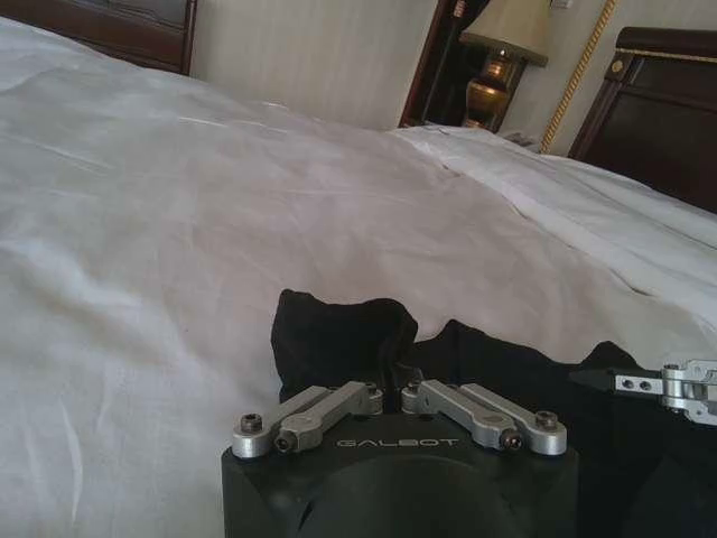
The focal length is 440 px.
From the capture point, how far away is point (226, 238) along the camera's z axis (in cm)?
37.6

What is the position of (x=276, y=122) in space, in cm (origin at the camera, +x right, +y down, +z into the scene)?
(-18.0, -32.4, 93.5)

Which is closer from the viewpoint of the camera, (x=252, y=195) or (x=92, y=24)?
(x=252, y=195)

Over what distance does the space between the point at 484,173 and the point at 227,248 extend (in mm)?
784

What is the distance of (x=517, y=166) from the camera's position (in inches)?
39.31

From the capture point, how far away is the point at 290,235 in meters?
0.421

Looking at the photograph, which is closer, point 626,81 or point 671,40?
point 671,40

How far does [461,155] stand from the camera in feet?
3.655

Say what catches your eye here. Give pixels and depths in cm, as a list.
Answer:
- T-shirt [347,336]: 25.0 cm

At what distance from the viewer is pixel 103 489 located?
6.91 inches

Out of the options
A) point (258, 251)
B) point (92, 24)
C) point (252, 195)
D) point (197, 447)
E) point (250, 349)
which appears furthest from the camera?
point (92, 24)

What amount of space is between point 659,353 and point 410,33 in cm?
327.0

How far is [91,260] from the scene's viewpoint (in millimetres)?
290

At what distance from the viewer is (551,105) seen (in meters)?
2.102

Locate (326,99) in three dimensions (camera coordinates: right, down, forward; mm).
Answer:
(-249, -1278, 3195)

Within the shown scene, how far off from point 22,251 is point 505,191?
860 millimetres

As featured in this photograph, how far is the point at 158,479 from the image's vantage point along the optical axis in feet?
0.612

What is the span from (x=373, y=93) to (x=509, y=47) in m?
1.468
